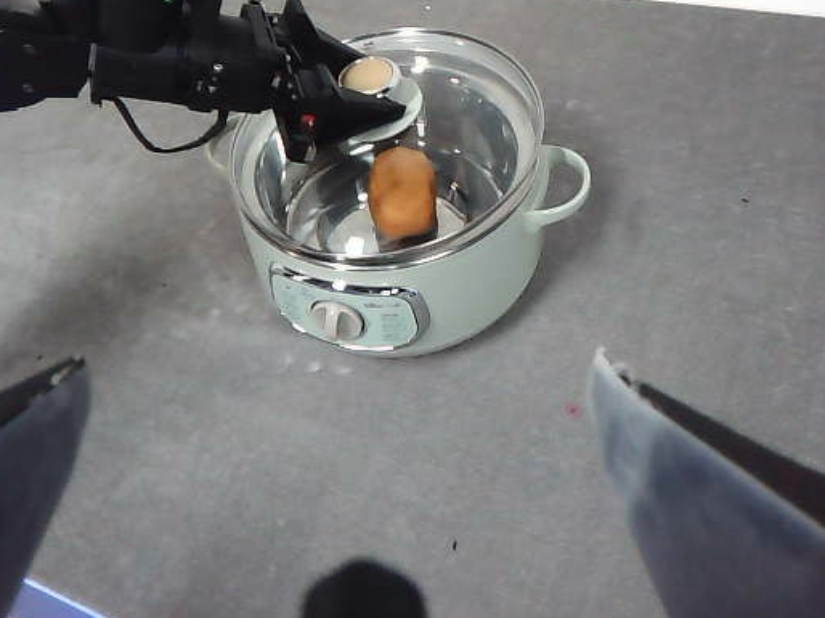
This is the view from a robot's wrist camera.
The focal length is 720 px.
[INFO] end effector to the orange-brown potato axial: 42.2 centimeters.
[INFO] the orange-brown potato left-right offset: 3.7 centimeters right.
